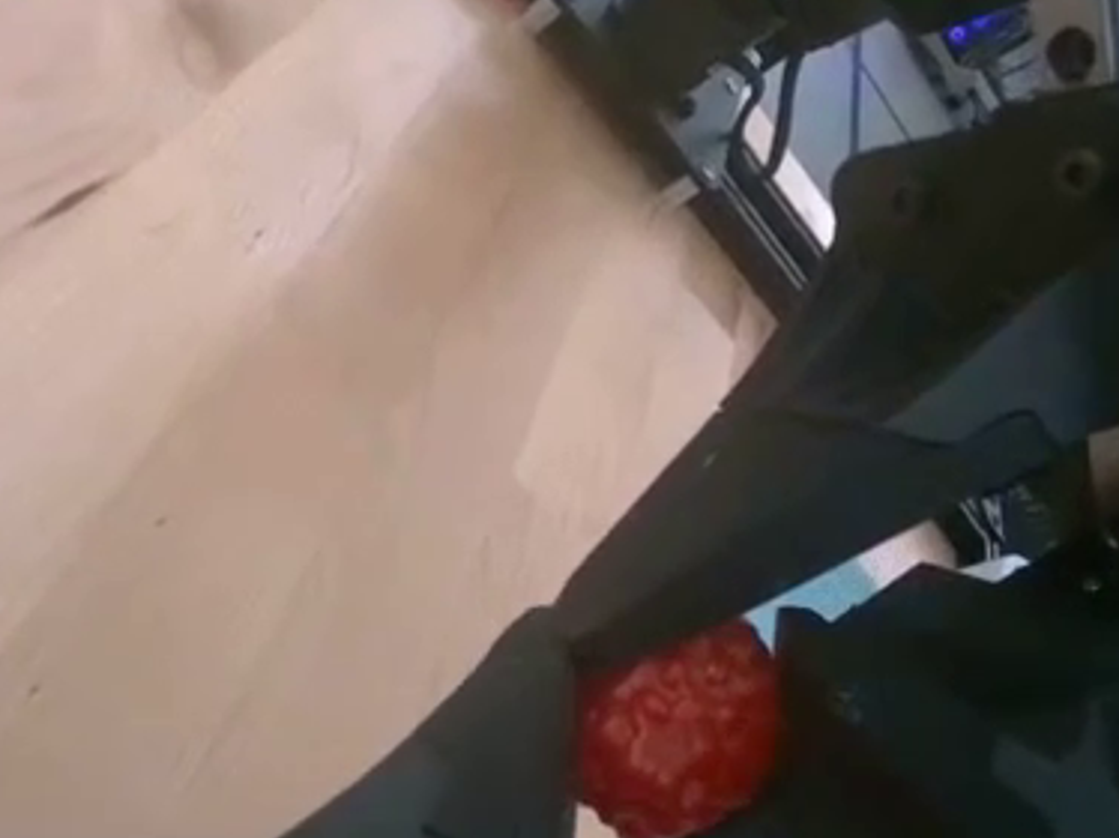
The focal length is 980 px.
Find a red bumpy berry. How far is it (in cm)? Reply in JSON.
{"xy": [674, 713], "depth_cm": 9.7}
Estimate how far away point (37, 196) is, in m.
0.213
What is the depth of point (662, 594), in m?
0.101
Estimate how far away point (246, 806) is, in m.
0.206
